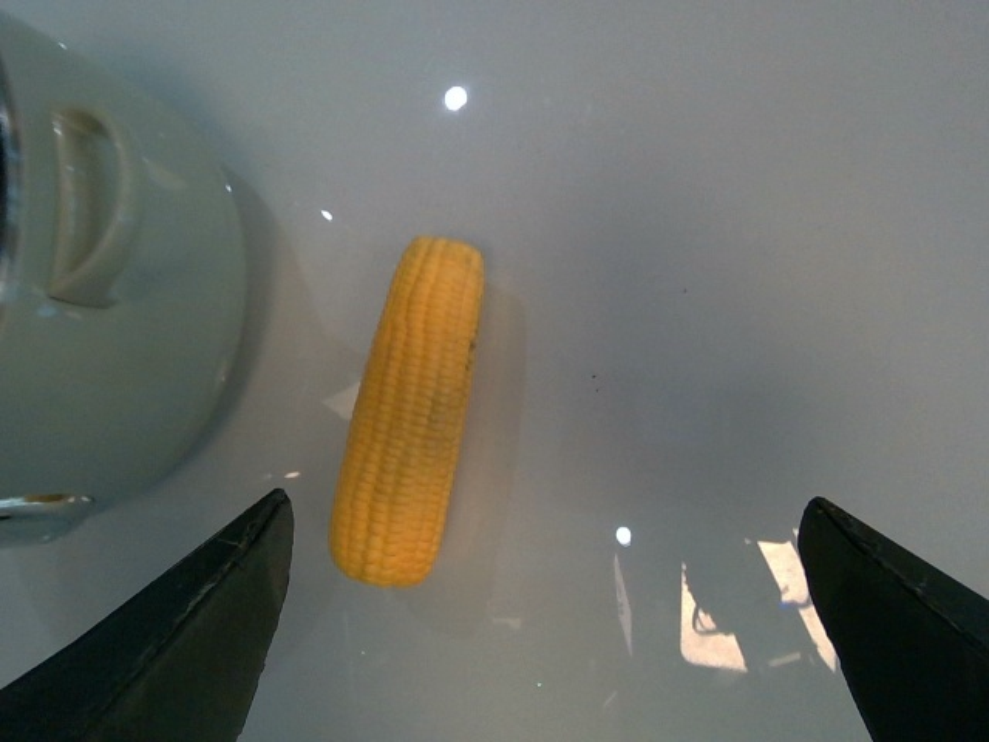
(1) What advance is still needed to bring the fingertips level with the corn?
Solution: Roughly 13.8 cm ahead of the tips.
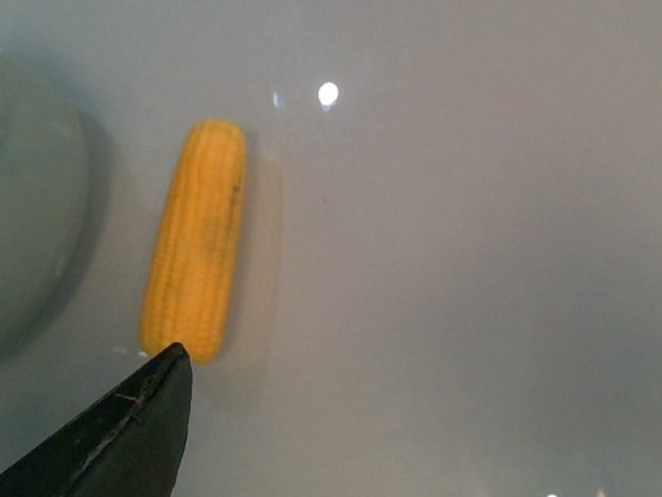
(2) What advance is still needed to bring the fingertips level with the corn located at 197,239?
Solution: Roughly 24.9 cm ahead of the tips.
